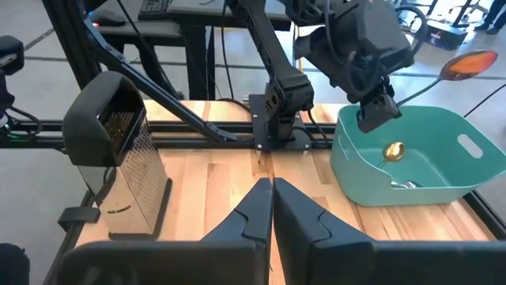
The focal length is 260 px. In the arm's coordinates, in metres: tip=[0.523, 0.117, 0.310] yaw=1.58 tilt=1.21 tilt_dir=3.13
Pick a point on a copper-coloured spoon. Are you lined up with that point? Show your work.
Copper-coloured spoon: pixel (466, 65)
Spot straight below the gripper: below the picture
Offset right in the picture ≈ 0.298 m
Offset up in the picture ≈ 0.277 m
Picture right, in the arm's axes = (cos(yaw), sin(yaw)) = (cos(1.58), sin(1.58)) = (-0.009, 1.000)
Picture up, in the arm's axes = (-sin(yaw), cos(yaw)) = (-1.000, -0.009)
Move = offset right × picture right + offset up × picture up = 0.298 × (-0.009, 1.000) + 0.277 × (-1.000, -0.009) = (-0.280, 0.296) m
Target = tip + move = (0.523, 0.117) + (-0.280, 0.296) = (0.243, 0.413) m
Length of the move = √((-0.280)² + 0.296²) = 0.407 m
Lined up (within 0.02 m)? 0.407 ≥ 0.02, so no
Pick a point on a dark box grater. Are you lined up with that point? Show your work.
Dark box grater: pixel (118, 165)
Spot straight below the gripper: below the picture
Offset right in the picture ≈ -0.157 m
Offset up in the picture ≈ 0.136 m
Picture right, in the arm's axes = (cos(yaw), sin(yaw)) = (cos(1.58), sin(1.58)) = (-0.009, 1.000)
Picture up, in the arm's axes = (-sin(yaw), cos(yaw)) = (-1.000, -0.009)
Move = offset right × picture right + offset up × picture up = -0.157 × (-0.009, 1.000) + 0.136 × (-1.000, -0.009) = (-0.135, -0.158) m
Target = tip + move = (0.523, 0.117) + (-0.135, -0.158) = (0.388, -0.041) m
Length of the move = √((-0.135)² + (-0.158)²) = 0.208 m
Lined up (within 0.02 m)? 0.208 ≥ 0.02, so no
